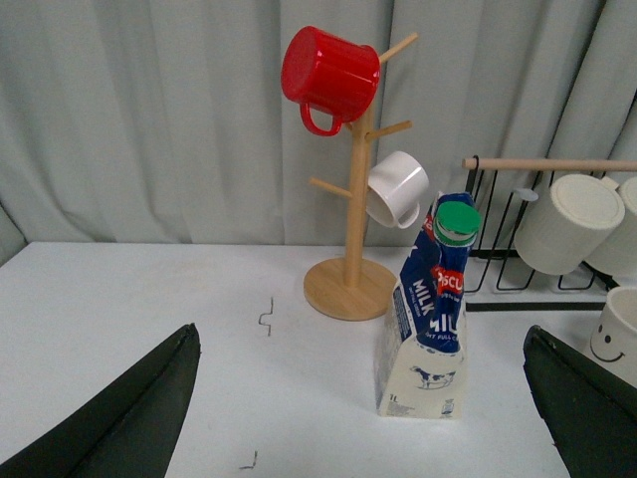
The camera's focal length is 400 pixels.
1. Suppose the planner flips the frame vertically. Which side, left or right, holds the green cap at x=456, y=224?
Right.
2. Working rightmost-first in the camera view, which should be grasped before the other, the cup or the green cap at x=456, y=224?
The green cap.
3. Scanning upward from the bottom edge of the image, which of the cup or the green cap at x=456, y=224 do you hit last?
The cup.
